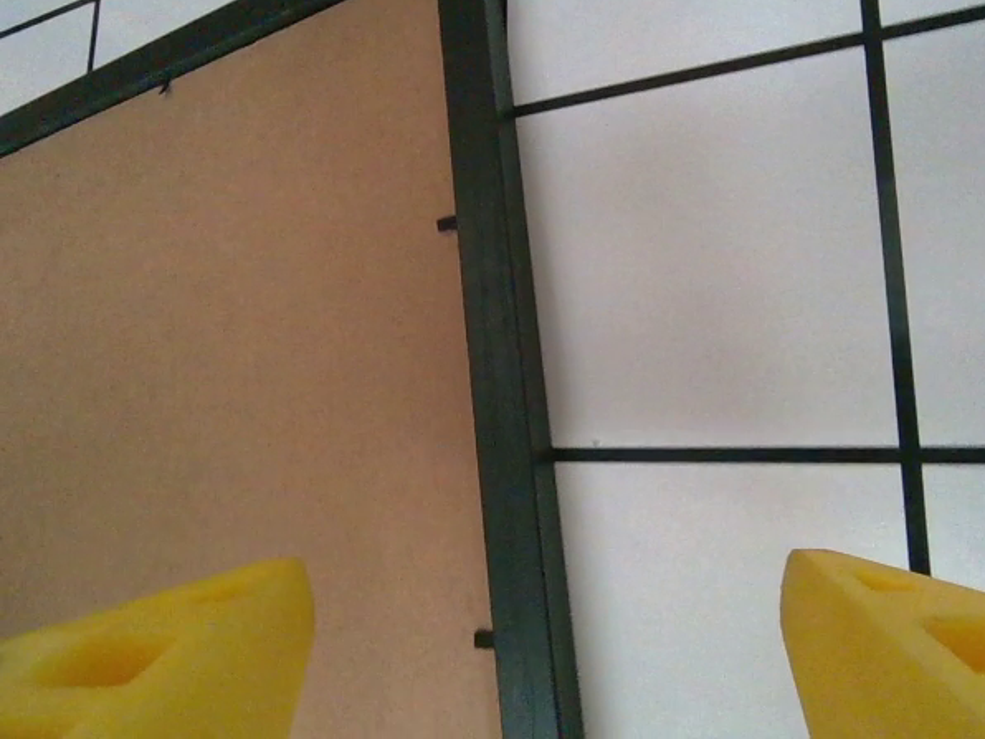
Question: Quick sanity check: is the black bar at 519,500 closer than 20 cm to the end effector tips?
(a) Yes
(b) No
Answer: (a) Yes

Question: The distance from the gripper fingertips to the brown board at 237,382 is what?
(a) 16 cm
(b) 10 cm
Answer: (a) 16 cm

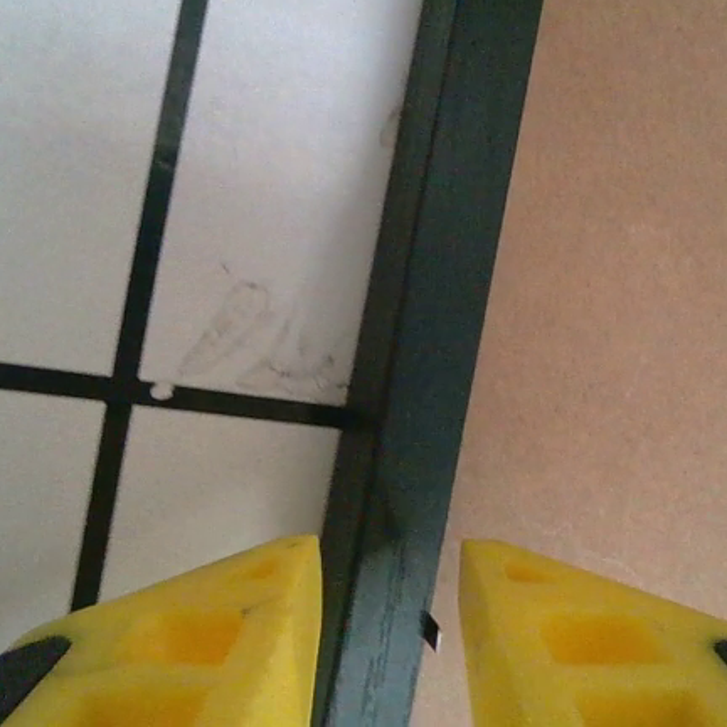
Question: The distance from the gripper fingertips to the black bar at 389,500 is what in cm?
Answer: 1 cm

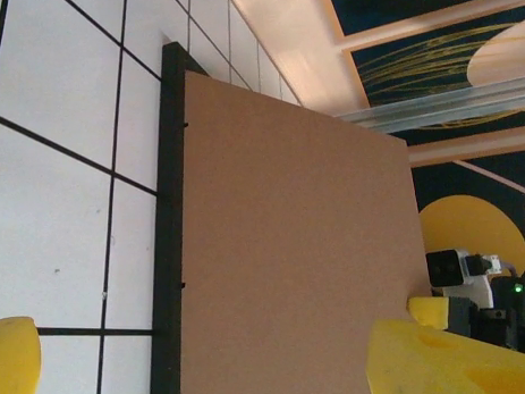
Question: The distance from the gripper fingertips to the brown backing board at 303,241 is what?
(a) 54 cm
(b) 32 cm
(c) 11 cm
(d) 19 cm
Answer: (b) 32 cm

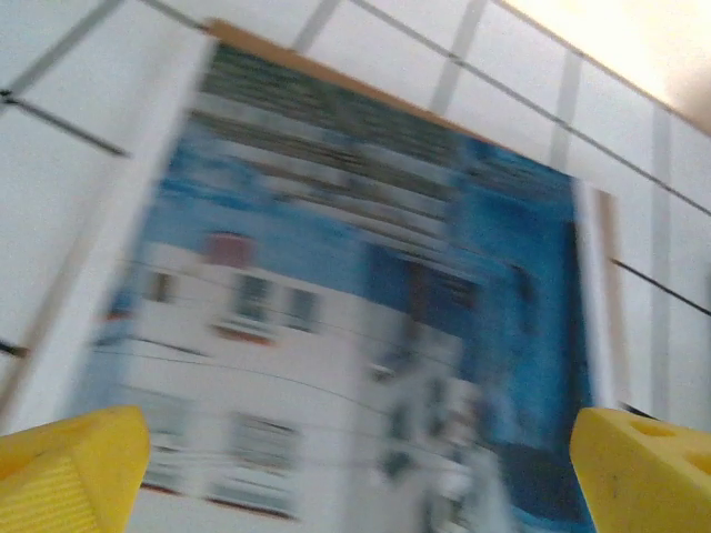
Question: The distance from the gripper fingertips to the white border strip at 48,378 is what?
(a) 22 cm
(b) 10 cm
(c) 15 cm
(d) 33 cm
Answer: (c) 15 cm

